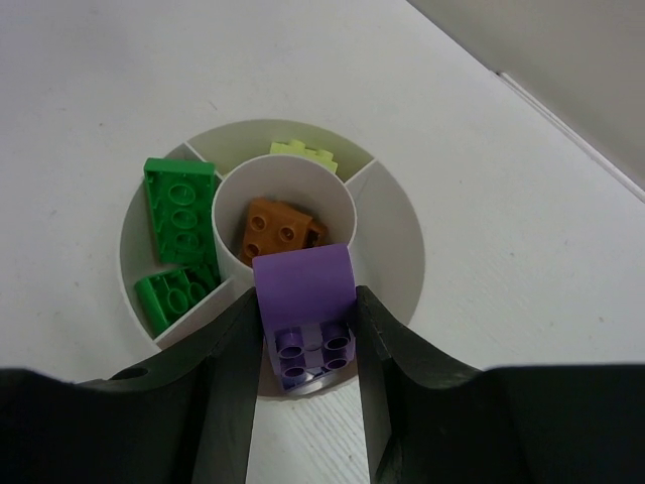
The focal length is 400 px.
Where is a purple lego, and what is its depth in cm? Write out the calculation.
Pixel: (305, 287)
Endpoints: (263, 325), (350, 310)
Apparent span = √((350 − 263)² + (325 − 310)²) = 88 px
Real span ≈ 2.9 cm
Depth = focal length × real span / apparent span = 400 × 2.9 / 88 = 13.2 cm
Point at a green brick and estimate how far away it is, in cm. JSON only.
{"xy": [171, 292], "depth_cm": 19.5}
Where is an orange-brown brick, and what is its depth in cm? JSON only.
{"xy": [276, 229], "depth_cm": 20.2}
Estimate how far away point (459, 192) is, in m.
0.347
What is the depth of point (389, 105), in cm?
37.6
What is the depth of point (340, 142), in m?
0.228
